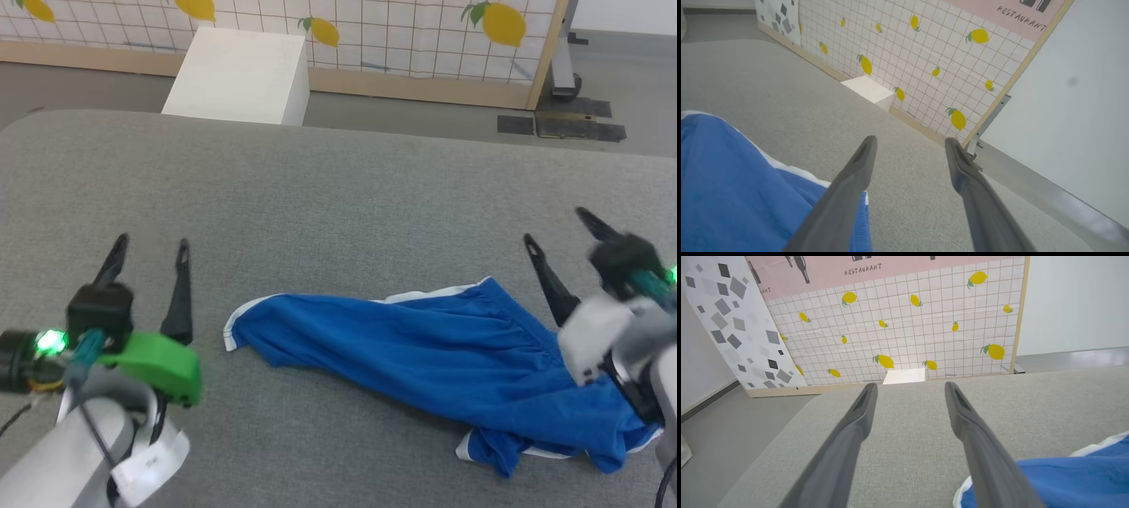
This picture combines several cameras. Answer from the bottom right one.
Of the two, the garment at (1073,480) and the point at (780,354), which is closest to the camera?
The garment at (1073,480) is in front.
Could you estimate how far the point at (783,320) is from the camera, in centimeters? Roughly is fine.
91cm or so.
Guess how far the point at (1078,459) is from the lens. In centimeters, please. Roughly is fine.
The camera is 17cm from the point at (1078,459).
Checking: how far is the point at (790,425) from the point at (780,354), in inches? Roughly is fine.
Around 32in, point to point.
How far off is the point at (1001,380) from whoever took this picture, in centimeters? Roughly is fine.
Roughly 40cm from the viewpoint.
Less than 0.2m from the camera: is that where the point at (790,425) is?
no
